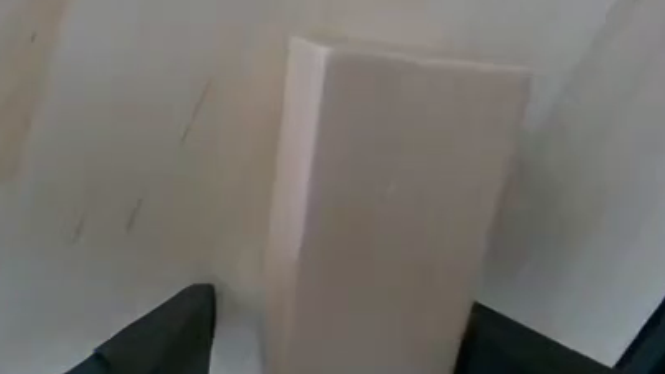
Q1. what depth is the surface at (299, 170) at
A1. Approximately 79 millimeters

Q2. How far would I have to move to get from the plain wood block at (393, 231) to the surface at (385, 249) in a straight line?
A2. Approximately 3 millimeters

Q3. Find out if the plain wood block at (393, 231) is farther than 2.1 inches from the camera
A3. Yes

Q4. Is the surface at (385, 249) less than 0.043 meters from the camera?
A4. No

